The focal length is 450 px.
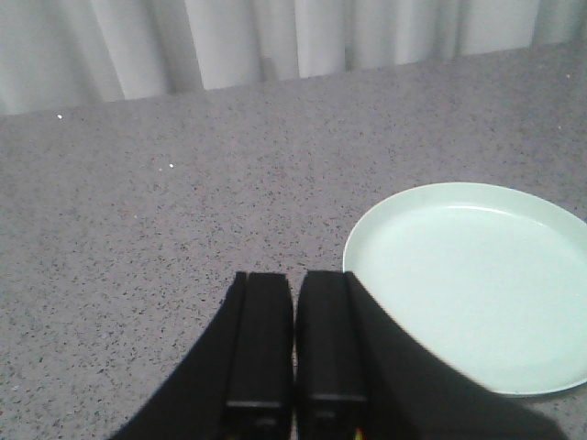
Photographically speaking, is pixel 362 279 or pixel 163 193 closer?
pixel 362 279

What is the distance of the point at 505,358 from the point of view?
0.905 feet

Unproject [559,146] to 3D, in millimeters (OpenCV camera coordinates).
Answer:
(260, -52, 444)

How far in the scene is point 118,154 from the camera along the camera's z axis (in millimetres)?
523

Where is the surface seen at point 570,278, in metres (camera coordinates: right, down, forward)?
(0.193, 0.055, 0.316)

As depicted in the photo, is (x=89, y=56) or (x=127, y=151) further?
(x=89, y=56)

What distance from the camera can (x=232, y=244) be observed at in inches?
15.21

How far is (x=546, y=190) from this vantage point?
1.301 feet

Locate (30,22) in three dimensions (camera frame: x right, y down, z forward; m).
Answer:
(-0.337, -0.227, 0.579)

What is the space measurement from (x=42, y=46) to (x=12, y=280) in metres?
0.364

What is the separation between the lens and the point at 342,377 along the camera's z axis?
8.0cm

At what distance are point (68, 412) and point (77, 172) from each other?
0.290m

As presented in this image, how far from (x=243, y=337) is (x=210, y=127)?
48.5 centimetres

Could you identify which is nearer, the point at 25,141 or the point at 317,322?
the point at 317,322

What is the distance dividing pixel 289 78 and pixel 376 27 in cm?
13.8

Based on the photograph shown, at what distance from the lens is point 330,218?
0.397 meters

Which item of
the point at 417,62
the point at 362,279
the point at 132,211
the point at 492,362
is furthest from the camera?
the point at 417,62

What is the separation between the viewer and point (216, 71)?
0.617 metres

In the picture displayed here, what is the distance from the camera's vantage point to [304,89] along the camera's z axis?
0.602m

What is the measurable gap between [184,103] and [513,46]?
458 mm

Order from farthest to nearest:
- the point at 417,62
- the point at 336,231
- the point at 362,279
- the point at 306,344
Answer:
the point at 417,62
the point at 336,231
the point at 362,279
the point at 306,344

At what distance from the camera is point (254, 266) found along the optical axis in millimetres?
363
